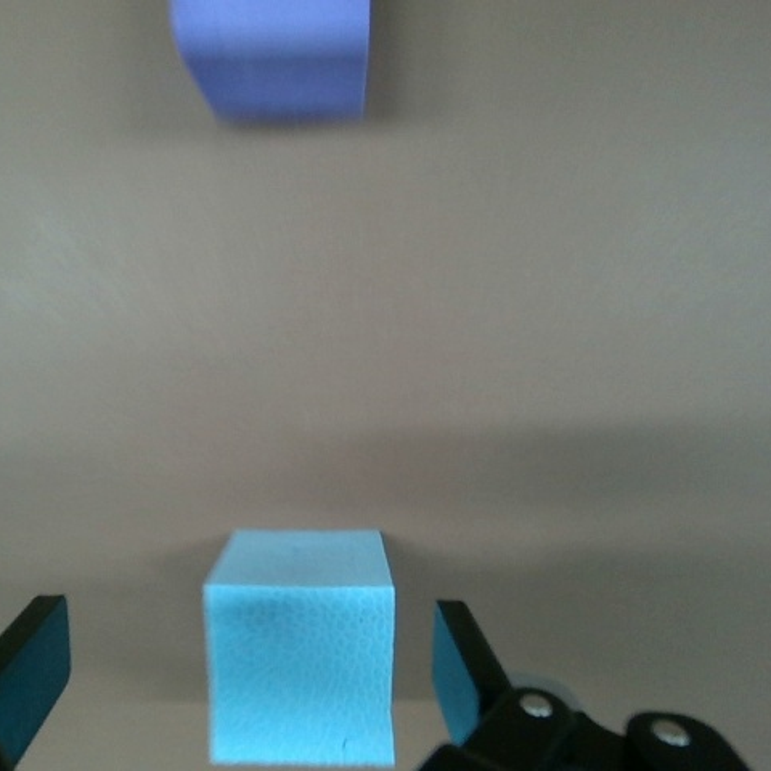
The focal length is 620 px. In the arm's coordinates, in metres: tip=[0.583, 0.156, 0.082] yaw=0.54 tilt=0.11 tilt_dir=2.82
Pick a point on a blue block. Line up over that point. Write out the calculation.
Blue block: at (302, 648)
Spot straight below the gripper: (271, 567)
Error right in the image ≈ 0.010 m
Error up in the image ≈ -0.021 m
Image right, in the arm's axes = (cos(yaw), sin(yaw)) = (cos(0.54), sin(0.54)) = (0.858, 0.514)
Image up, in the arm's axes = (-sin(yaw), cos(yaw)) = (-0.514, 0.858)
Move = error right × image right + error up × image up = 0.010 × (0.858, 0.514) + (-0.021) × (-0.514, 0.858) = (0.019, -0.013) m
Goal = tip + move = (0.583, 0.156) + (0.019, -0.013) = (0.602, 0.143) m
Length of the move = √(0.019² + (-0.013)²) = 0.023 m
Lined up to begin with (within 0.02 m)? 0.023 ≥ 0.02, so no
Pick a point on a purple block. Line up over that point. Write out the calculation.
Purple block: at (272, 57)
Spot straight below the gripper: (271, 567)
Error right in the image ≈ 0.003 m
Error up in the image ≈ 0.162 m
Image right, in the arm's axes = (cos(yaw), sin(yaw)) = (cos(0.54), sin(0.54)) = (0.858, 0.514)
Image up, in the arm's axes = (-sin(yaw), cos(yaw)) = (-0.514, 0.858)
Move = error right × image right + error up × image up = 0.003 × (0.858, 0.514) + 0.162 × (-0.514, 0.858) = (-0.081, 0.141) m
Goal = tip + move = (0.583, 0.156) + (-0.081, 0.141) = (0.502, 0.297) m
Length of the move = √((-0.081)² + 0.141²) = 0.163 m
Lined up to begin with (within 0.02 m)? 0.163 ≥ 0.02, so no
